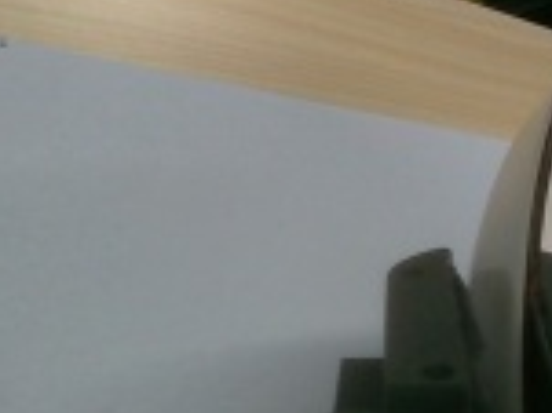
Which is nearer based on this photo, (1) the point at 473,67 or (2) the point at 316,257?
(2) the point at 316,257

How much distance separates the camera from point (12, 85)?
214 millimetres

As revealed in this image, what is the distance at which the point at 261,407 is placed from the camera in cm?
19.6

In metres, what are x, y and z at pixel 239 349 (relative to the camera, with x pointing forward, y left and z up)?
(0.202, 0.009, -0.036)

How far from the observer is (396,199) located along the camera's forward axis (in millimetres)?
257

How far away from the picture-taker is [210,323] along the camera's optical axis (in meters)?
0.20

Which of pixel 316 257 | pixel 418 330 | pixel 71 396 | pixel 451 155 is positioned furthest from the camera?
pixel 451 155

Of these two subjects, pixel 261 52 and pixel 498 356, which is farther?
pixel 261 52

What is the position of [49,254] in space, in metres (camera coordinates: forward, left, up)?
(0.194, 0.051, -0.011)

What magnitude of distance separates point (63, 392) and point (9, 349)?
15 millimetres

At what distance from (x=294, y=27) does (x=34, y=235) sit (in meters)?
0.16

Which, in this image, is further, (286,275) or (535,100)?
(535,100)

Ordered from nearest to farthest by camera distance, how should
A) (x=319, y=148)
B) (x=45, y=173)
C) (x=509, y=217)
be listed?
1. (x=509, y=217)
2. (x=45, y=173)
3. (x=319, y=148)

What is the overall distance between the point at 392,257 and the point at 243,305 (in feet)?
0.18

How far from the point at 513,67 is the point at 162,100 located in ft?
0.69

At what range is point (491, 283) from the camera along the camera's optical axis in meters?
0.10

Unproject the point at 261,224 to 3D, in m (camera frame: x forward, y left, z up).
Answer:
(0.226, 0.003, -0.005)

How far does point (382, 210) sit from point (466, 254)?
34 millimetres

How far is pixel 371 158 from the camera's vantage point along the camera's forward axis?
261 millimetres

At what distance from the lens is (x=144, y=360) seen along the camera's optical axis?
0.19m

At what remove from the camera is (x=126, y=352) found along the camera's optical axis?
19.0 cm

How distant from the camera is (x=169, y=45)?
0.28 metres

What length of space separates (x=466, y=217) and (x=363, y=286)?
0.06 metres
